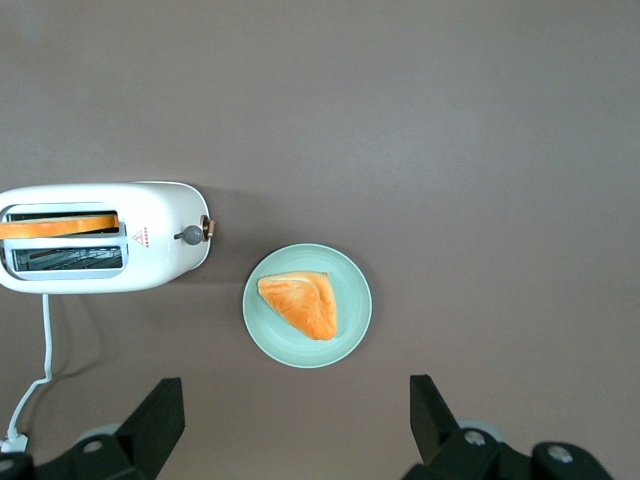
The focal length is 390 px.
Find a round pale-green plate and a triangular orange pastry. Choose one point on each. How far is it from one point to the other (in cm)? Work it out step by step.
Round pale-green plate: pixel (283, 342), depth ≈ 61.4 cm
Triangular orange pastry: pixel (301, 295), depth ≈ 56.6 cm
Offset across the image ≈ 8.8 cm
Depth offset = 61.4 − 56.6 = 4.8 cm
Distance = √(offset across the image² + depth offset²) = √(8.8² + 4.8²) = 10.0 cm
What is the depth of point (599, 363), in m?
0.631
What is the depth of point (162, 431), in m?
0.121
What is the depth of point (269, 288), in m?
0.577
